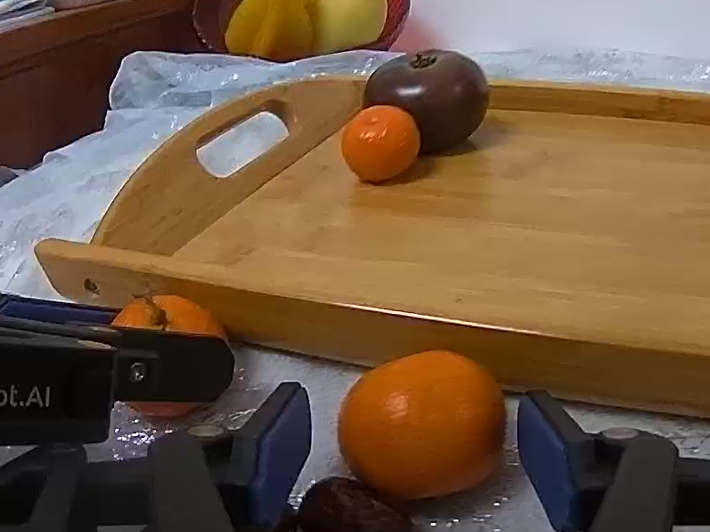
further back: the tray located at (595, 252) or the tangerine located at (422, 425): the tray
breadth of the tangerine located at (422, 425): 4.0 centimeters
